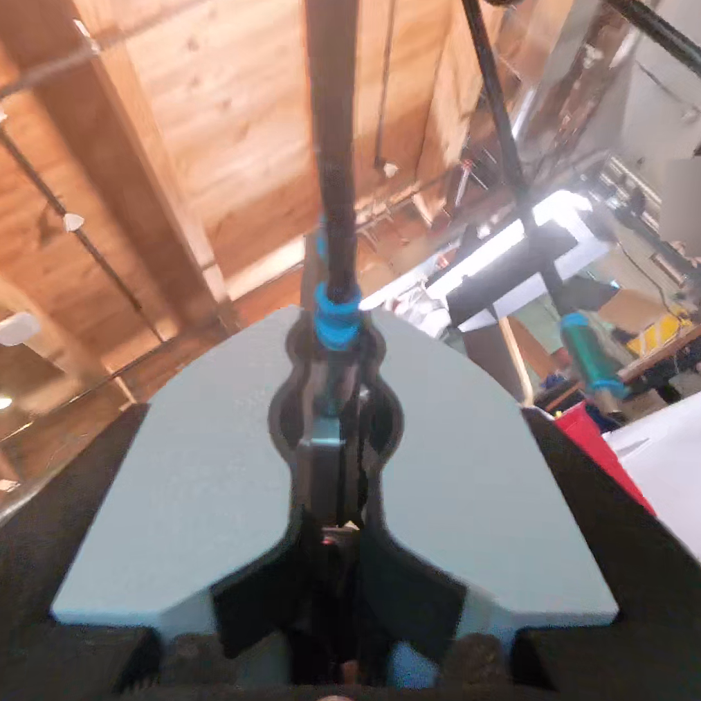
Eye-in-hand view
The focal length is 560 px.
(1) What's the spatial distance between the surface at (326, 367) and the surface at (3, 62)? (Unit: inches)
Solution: About 124.0 in
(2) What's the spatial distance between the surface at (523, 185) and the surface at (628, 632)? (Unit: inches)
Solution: About 29.7 in
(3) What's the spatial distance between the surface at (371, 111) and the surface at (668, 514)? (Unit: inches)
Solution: About 178.9 in
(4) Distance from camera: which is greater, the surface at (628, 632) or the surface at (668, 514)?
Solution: The surface at (668, 514)
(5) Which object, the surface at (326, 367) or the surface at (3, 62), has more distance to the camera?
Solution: The surface at (3, 62)
